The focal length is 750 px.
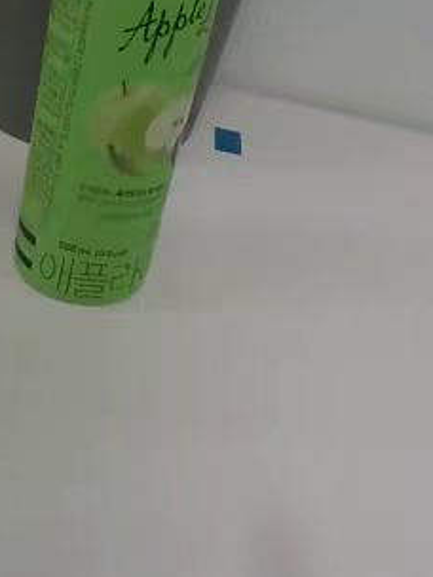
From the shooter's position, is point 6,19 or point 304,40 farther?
point 304,40

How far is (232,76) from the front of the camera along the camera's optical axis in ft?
1.97

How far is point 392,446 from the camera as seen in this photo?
321mm

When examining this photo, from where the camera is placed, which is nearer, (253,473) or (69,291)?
(253,473)

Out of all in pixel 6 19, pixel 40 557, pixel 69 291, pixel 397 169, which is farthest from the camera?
pixel 397 169

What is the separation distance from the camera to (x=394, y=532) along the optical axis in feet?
0.93

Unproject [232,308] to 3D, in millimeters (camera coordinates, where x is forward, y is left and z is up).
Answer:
(366, -8, -9)

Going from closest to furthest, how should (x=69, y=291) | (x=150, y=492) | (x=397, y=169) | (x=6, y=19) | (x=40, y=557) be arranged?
1. (x=40, y=557)
2. (x=150, y=492)
3. (x=69, y=291)
4. (x=6, y=19)
5. (x=397, y=169)

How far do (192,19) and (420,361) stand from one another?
20.3 centimetres

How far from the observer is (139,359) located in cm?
32.0

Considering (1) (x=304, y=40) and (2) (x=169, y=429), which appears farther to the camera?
(1) (x=304, y=40)

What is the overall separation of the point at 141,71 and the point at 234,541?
169mm

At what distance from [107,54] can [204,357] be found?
13.9 centimetres

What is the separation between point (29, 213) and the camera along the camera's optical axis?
31.9 cm

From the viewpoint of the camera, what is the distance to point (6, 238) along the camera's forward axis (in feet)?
1.19

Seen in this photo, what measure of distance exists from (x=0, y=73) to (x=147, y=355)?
207 millimetres

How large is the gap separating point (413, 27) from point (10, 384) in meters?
0.45

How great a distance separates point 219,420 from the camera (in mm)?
305

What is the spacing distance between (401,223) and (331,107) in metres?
0.17

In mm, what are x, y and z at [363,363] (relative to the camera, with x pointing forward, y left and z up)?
(360, -69, -35)

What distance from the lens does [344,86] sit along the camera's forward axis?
23.96 inches

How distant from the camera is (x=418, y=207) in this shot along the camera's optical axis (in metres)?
0.51

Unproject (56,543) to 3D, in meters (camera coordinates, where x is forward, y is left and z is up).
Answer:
(0.243, 0.051, -0.080)
